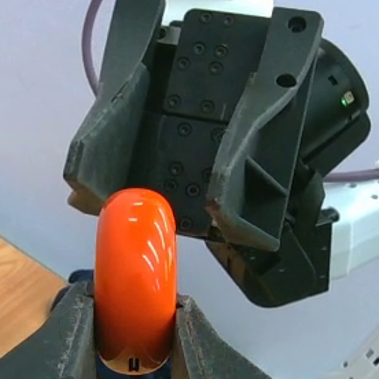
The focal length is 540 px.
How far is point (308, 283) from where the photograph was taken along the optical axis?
340mm

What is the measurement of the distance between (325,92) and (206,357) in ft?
0.797

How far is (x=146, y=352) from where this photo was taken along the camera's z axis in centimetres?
12.2

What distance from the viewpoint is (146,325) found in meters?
0.120

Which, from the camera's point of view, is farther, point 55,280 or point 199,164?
point 55,280

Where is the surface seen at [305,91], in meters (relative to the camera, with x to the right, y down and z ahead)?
(0.047, -0.040, 0.230)

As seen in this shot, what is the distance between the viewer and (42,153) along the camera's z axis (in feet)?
2.777

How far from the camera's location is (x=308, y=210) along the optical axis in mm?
343

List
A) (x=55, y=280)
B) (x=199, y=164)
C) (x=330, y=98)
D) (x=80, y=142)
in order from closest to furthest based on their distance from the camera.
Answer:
(x=80, y=142) < (x=199, y=164) < (x=330, y=98) < (x=55, y=280)

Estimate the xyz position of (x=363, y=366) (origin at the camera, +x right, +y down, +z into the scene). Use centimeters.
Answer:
(15.7, 16.0, 48.9)

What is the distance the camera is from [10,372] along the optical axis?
0.273ft

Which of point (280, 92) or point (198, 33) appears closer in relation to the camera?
point (280, 92)

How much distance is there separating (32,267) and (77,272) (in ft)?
0.215

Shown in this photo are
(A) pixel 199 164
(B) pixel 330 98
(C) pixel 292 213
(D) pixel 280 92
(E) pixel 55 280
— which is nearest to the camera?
(D) pixel 280 92

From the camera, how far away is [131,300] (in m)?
0.120

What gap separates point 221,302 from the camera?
839mm

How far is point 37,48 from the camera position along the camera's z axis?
2.704 feet

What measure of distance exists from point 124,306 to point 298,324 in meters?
0.755

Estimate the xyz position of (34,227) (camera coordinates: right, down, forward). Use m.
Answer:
(-0.255, 0.062, 0.865)

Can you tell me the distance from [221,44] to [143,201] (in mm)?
132

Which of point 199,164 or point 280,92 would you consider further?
point 199,164

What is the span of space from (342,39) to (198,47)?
56.8cm

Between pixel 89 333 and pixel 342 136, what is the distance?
0.257m
